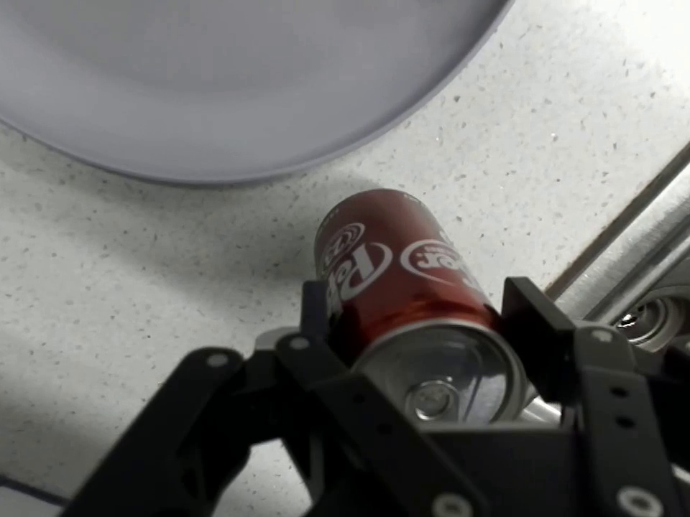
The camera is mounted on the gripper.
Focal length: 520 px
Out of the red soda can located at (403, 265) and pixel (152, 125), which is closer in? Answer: the red soda can located at (403, 265)
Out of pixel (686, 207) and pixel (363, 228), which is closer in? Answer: pixel (363, 228)
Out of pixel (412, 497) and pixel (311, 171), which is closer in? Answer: pixel (412, 497)
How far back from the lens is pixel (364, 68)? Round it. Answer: approx. 21 cm
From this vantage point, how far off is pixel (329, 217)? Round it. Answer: approx. 21 cm
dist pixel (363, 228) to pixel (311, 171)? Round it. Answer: approx. 6 cm
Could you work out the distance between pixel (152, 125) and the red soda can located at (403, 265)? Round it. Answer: approx. 13 cm
